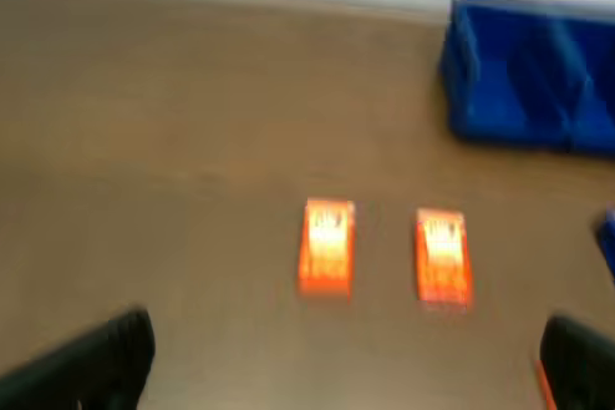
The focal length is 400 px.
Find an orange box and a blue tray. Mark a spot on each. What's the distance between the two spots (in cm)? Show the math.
Orange box: at (329, 218), depth ~ 31.2 cm
Blue tray: at (614, 85), depth ~ 43.2 cm
Gap across the image ~ 33.3 cm
Depth gap = 43.2 - 31.2 = 12.0 cm
Total distance = sqrt(gap across the image**2 + depth gap**2) = sqrt(33.3**2 + 12.0**2) = 35.4 cm
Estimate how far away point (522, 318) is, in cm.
28.1
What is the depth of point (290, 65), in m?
0.453
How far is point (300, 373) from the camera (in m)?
0.244
